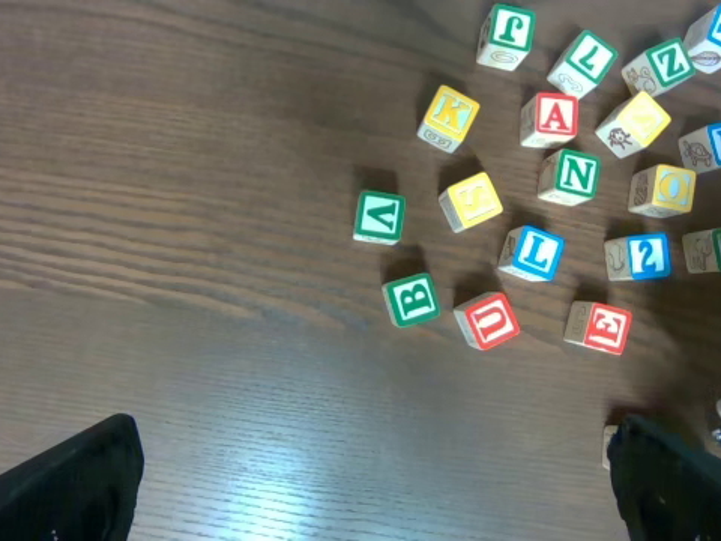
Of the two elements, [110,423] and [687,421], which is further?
[687,421]

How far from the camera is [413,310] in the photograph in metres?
0.320

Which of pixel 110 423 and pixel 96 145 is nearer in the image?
pixel 110 423

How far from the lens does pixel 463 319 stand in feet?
1.089

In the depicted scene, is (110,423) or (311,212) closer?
(110,423)

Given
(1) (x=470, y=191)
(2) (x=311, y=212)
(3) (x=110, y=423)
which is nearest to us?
(3) (x=110, y=423)

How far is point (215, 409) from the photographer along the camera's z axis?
1.112 ft

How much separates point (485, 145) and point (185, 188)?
8.62 inches

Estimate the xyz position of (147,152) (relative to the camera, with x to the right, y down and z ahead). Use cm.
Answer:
(-14.9, -8.3, 34.5)

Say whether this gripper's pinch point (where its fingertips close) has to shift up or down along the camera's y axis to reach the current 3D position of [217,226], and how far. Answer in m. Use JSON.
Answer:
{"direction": "up", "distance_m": 0.065}

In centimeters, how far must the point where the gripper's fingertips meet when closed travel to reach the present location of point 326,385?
25.5

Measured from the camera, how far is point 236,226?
0.346m

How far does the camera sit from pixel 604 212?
14.24 inches

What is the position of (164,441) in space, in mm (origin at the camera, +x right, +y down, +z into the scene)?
(-134, 117, 336)

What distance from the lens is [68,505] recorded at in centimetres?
7.5

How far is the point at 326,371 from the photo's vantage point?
1.131 ft

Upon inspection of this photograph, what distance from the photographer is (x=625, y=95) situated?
36.7 cm

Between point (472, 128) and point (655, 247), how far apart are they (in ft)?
0.503

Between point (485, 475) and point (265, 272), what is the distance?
0.215m

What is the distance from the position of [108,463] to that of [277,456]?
27.2cm

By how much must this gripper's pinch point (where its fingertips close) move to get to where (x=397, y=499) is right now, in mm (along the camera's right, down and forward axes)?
(25, 128, 248)

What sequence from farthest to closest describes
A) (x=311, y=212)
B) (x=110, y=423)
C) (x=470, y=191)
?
(x=311, y=212)
(x=470, y=191)
(x=110, y=423)

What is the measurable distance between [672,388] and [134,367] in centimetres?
39.1

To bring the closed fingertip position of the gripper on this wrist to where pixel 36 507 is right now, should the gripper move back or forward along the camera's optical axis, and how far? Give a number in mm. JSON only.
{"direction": "back", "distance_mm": 27}

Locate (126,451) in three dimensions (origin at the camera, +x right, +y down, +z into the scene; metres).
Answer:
(-0.044, 0.034, 0.093)

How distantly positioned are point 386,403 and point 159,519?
17.3 centimetres

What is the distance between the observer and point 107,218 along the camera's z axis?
34.1cm
